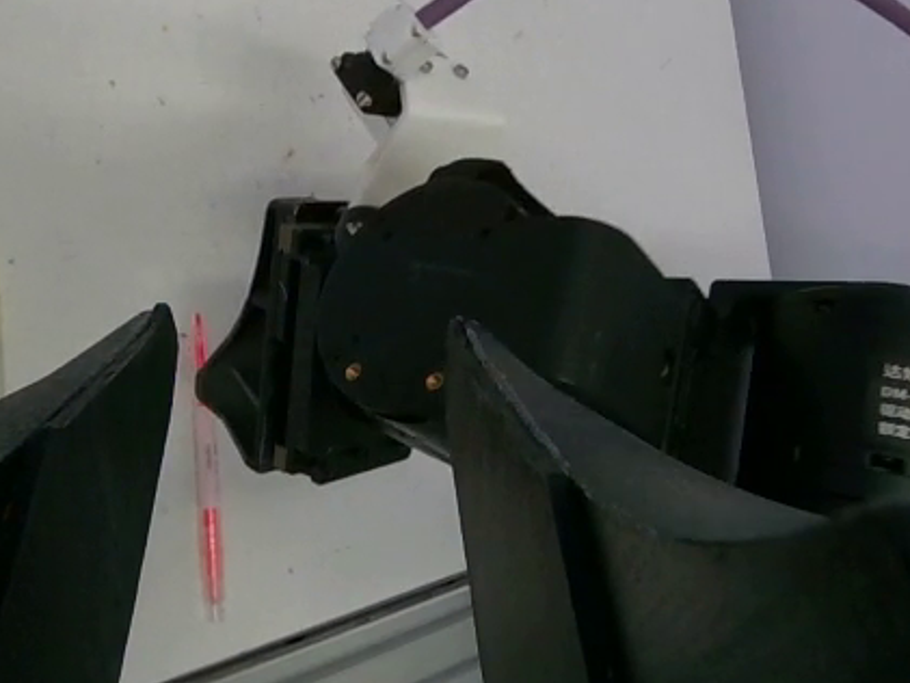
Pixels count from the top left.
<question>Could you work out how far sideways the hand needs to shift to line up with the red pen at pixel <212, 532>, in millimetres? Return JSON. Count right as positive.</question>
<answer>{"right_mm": -58}</answer>
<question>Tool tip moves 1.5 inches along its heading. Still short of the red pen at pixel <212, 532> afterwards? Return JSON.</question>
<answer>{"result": true}</answer>
